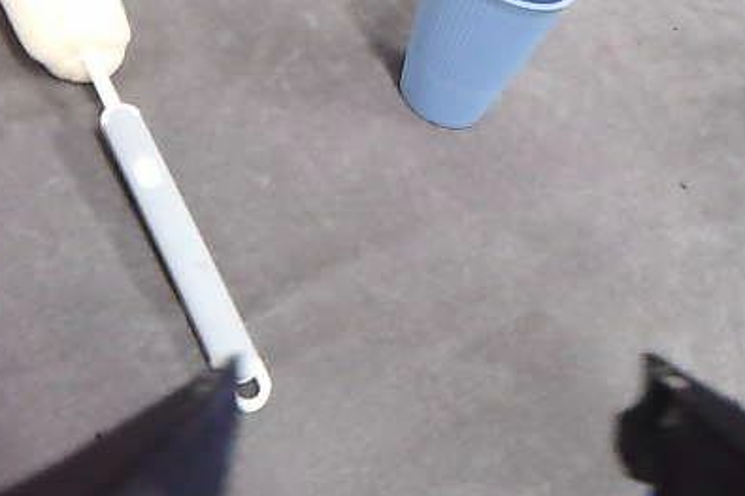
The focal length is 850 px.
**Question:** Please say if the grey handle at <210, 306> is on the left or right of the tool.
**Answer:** left

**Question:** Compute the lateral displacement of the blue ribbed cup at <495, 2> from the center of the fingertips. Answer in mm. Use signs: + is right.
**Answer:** 28

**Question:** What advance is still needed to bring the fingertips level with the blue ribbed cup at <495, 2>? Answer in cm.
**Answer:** 33

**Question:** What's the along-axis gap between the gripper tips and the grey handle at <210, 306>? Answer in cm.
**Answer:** 22

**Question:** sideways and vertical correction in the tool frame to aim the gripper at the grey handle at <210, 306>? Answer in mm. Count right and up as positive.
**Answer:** [-100, -97]

